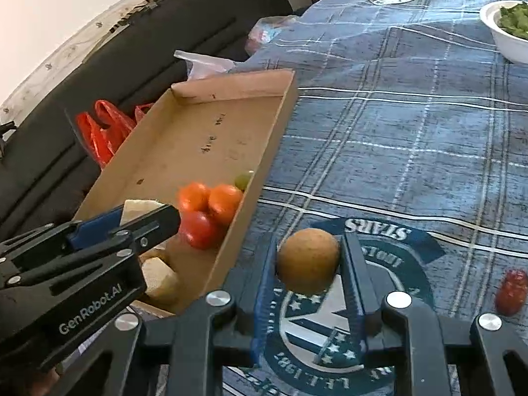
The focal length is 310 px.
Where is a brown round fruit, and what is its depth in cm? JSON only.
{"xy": [308, 258], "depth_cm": 10.6}
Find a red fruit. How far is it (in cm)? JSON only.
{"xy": [511, 296], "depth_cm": 13.7}
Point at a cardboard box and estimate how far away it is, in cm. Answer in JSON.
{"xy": [214, 129], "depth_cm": 36.3}
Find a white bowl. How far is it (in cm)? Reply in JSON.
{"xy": [522, 51], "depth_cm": 25.8}
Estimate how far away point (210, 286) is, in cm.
19.2
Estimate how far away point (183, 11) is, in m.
1.030
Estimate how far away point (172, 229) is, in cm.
16.2
